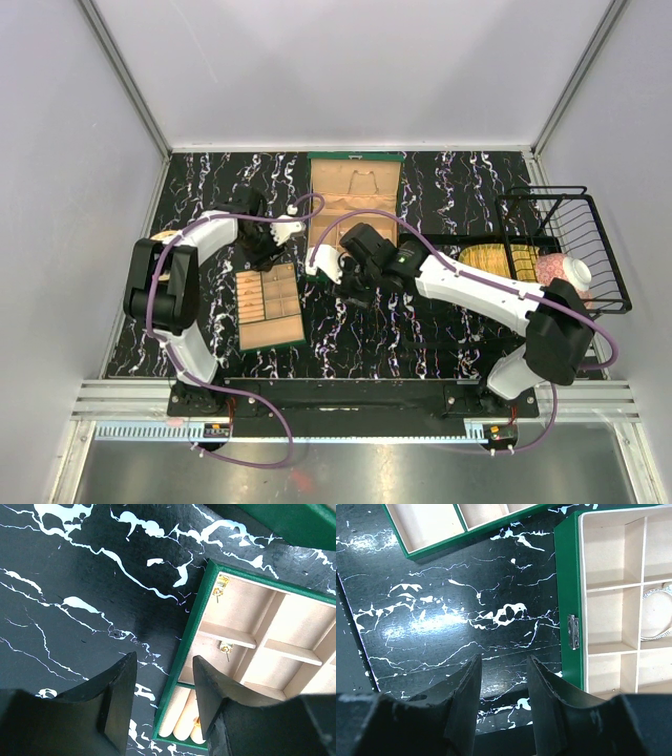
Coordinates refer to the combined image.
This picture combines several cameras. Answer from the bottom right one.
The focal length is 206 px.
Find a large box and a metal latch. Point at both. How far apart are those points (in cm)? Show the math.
Large box: pixel (567, 583), depth: about 22.4 cm
Metal latch: pixel (573, 632), depth: about 21.0 cm
Gap in the image plane: about 5.3 cm
Depth gap = 22.4 - 21.0 = 1.4 cm
Distance = sqrt(gap in the image plane^2 + depth gap^2) = sqrt(5.3^2 + 1.4^2) = 5.5 cm
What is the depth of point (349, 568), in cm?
22.6
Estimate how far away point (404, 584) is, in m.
0.236
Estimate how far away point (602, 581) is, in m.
0.254
